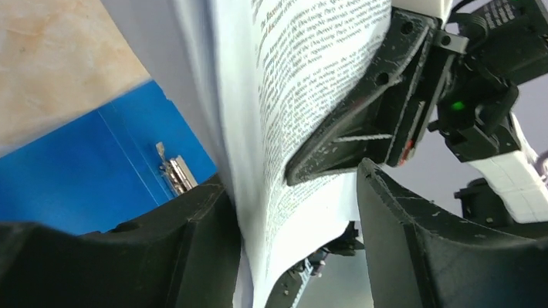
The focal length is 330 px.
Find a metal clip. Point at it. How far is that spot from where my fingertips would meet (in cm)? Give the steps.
Where the fingertips would meet: at (301, 166), depth ~ 14.9 cm
Metal clip: at (174, 168), depth ~ 45.1 cm
Forward = object depth - fingertip depth = 45.1 - 14.9 = 30.2 cm
Right of the fingertips ~ -17.2 cm
Down from the fingertips ~ 4.3 cm
Straight-line distance = sqrt(forward**2 + right**2 + down**2) = sqrt(30.2**2 + (-17.2)**2 + 4.3**2) = 35.0 cm
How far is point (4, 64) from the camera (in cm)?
32.3
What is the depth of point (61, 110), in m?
0.360
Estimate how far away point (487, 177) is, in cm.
37.7
